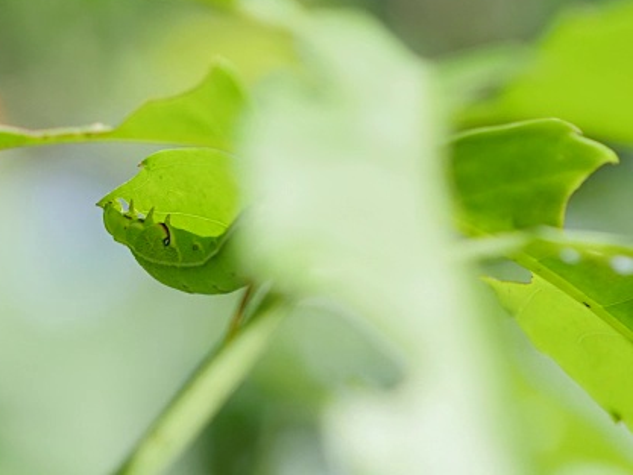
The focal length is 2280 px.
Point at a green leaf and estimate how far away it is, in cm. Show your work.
Location: (521, 173)
Opposite edges: (456, 195), (609, 149)
Size in pixels = √((609 - 456)² + (195 - 149)²) = 160 px
True size ≈ 3.2 cm
Depth = focal length × true size / size in pixels = 2280 × 3.2 / 160 = 45.6 cm
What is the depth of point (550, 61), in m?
0.594
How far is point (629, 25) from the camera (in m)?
0.557
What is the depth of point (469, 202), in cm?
46.6
